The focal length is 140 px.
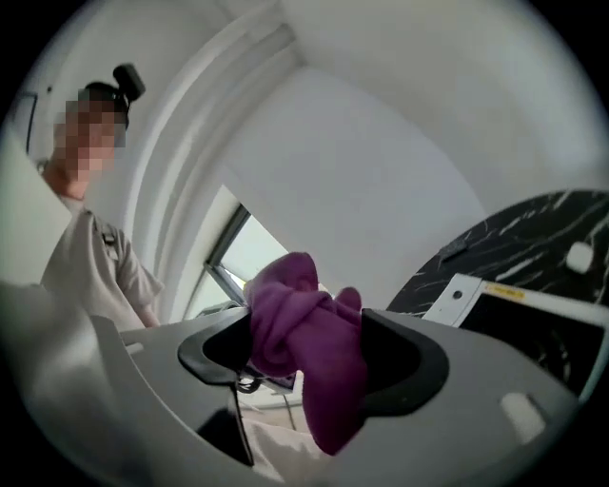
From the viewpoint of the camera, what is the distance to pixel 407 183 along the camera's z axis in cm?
64.1

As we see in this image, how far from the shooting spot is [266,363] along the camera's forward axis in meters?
0.074

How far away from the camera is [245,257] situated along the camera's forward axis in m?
1.372

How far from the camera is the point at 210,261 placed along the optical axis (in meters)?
1.324

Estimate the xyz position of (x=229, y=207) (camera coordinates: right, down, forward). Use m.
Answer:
(-0.613, -0.269, 1.076)

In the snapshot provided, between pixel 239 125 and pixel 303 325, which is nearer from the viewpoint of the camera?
pixel 303 325

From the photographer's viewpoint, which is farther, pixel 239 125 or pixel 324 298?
pixel 239 125

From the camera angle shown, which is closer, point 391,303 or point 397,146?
point 391,303

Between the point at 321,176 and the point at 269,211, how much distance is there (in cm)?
35.2

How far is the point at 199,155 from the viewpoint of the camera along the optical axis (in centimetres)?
72.6

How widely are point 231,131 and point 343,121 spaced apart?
723mm

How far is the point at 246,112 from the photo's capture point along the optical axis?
2.395 feet

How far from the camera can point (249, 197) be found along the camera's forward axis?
0.833 meters

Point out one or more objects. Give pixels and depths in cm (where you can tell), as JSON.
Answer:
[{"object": "stove", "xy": [513, 314]}, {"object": "cloth", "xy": [304, 343], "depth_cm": 7.0}]

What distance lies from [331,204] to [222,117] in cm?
85.6

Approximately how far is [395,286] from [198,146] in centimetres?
144.4

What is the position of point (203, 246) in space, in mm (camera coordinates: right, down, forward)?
(-923, 54, 1142)

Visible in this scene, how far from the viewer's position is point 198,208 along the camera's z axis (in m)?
0.940
